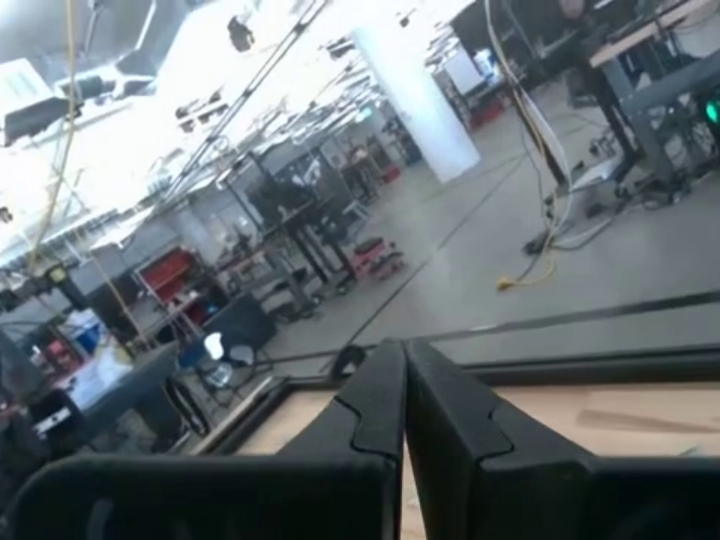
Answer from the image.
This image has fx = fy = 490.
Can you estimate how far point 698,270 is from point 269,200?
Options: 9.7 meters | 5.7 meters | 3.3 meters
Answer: 3.3 meters
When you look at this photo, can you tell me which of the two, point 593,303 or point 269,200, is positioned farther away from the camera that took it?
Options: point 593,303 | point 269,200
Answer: point 269,200
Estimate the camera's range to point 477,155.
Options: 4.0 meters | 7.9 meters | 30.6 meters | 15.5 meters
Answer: 4.0 meters
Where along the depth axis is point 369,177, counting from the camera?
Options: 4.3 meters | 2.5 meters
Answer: 4.3 meters
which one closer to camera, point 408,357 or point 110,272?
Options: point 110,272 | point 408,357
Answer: point 408,357
